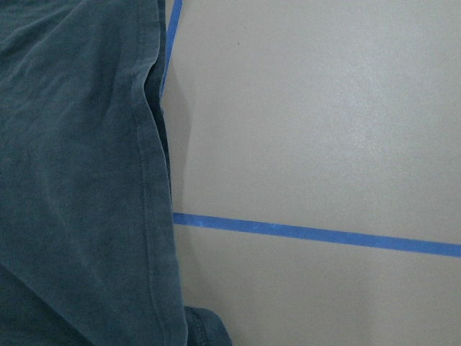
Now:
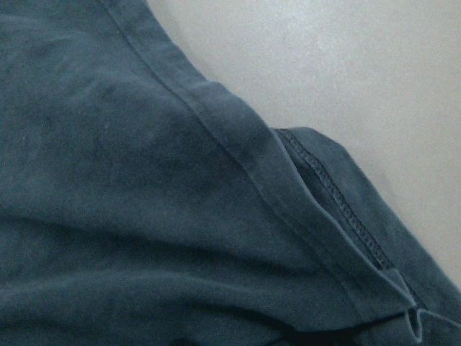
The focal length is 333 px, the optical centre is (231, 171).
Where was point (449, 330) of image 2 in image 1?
out of view
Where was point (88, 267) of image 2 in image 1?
out of view
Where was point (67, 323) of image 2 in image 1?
out of view
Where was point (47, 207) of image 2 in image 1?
out of view
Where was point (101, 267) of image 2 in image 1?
out of view
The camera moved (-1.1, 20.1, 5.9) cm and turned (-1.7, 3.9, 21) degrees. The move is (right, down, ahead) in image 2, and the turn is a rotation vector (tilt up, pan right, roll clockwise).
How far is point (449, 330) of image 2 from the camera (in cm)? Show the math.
In image 1: out of view, so can't triangulate
Depth by eye ≈ 14.8 cm
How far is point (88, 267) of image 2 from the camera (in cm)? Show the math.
In image 1: out of view, so can't triangulate
Depth by eye ≈ 17.0 cm
